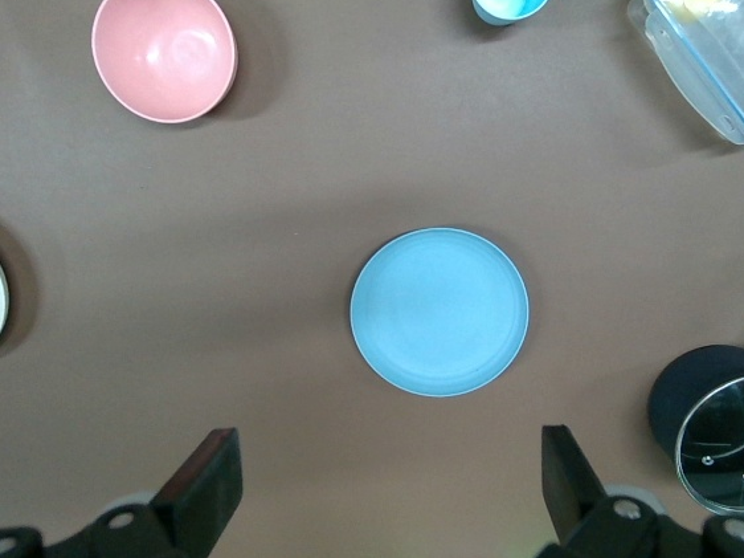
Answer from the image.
how wide is the light blue round matte plate seen at x=440, y=305, more than 5 in?
Answer:
Yes
I'd like the distance from the camera to the pink plate seen at x=163, y=43. (Unit: inches)
Answer:
The photo places the pink plate seen at x=163, y=43 at a depth of 20.5 in.
